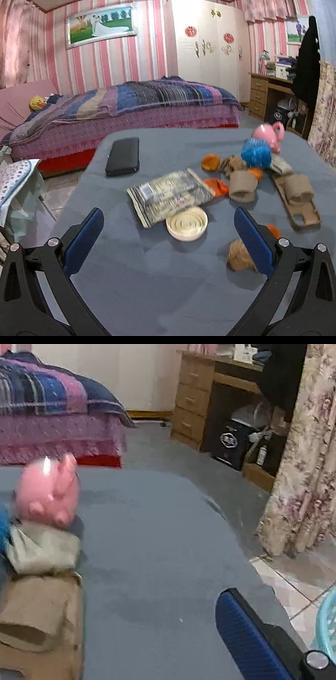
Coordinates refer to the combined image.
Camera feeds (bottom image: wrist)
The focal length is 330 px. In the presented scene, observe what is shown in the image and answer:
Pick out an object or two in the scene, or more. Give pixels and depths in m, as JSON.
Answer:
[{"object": "wooden desk", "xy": [216, 398], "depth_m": 2.336}]

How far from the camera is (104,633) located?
26.9cm

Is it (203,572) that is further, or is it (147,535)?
(147,535)

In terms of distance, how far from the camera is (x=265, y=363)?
1.795 meters

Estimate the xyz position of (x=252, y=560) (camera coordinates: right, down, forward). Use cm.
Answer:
(36.5, 20.1, 134.1)

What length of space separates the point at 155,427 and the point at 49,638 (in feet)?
9.213

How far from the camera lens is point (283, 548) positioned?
1.311 metres

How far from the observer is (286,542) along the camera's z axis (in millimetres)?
1314

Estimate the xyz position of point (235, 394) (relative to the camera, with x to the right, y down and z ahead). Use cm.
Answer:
(56.1, -88.4, 237.5)

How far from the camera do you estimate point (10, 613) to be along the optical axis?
21.6cm

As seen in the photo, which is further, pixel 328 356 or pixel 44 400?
pixel 44 400

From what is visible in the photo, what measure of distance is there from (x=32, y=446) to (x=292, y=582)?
46.81 inches

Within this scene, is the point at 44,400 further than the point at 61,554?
Yes

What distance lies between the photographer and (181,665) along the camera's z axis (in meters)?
0.257

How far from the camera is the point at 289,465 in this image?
45.69 inches

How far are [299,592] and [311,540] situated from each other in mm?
287

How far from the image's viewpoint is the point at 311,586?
1.252m

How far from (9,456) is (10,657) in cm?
111.0
